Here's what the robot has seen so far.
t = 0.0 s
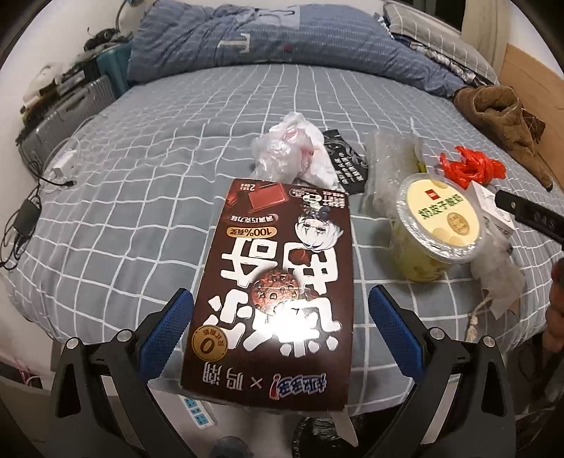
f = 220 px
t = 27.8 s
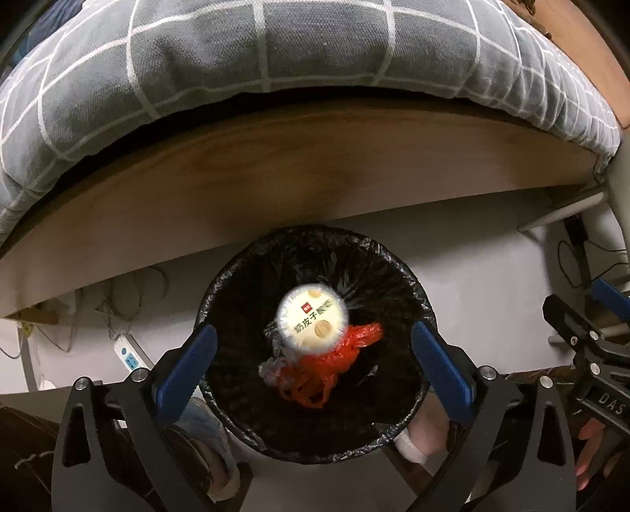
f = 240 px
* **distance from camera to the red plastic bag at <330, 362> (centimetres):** 33.6
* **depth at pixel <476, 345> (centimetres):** 49.0
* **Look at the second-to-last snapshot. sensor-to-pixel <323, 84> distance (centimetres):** 46.3
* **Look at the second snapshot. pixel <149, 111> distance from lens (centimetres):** 6.5
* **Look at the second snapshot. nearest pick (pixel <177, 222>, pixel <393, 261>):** pixel <177, 222>
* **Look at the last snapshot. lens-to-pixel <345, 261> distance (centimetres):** 29.7
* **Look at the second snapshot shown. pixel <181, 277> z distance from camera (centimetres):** 49.8
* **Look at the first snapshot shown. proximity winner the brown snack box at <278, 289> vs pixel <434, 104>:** brown snack box at <278, 289>
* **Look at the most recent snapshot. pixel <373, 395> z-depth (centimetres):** 28.7
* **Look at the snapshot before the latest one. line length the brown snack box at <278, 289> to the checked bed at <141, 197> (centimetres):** 17.0
